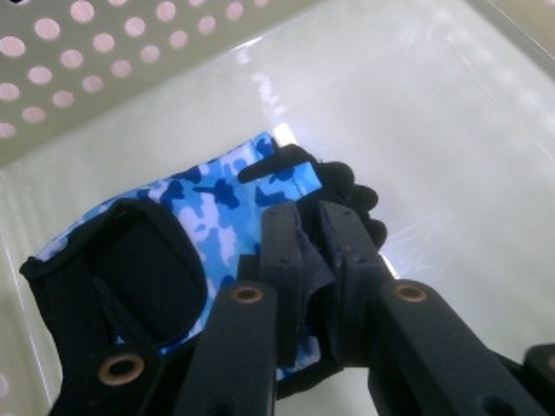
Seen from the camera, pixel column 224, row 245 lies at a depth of 10.1 centimeters.
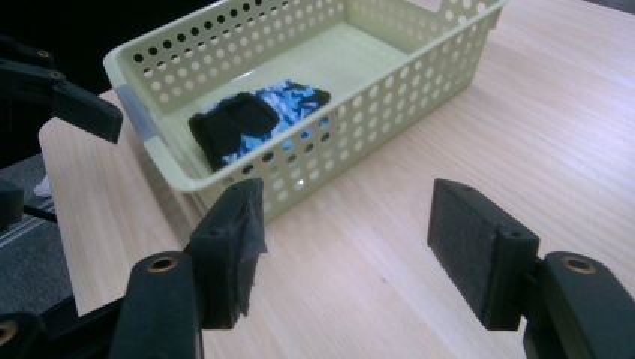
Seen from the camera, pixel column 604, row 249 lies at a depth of 21.2 centimeters.
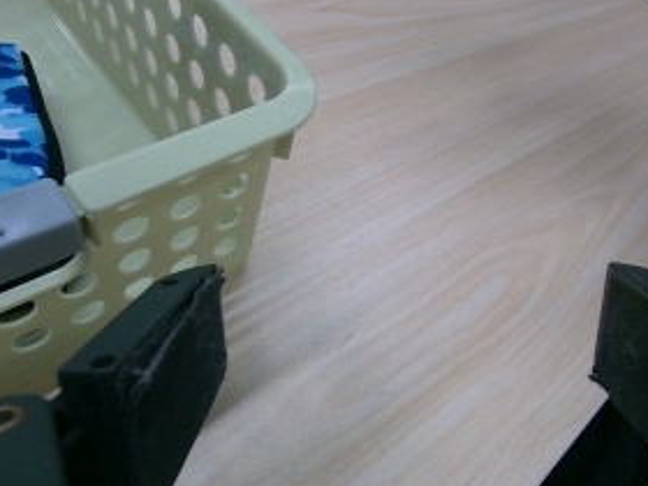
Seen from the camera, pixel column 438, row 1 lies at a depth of 35.7 centimeters.
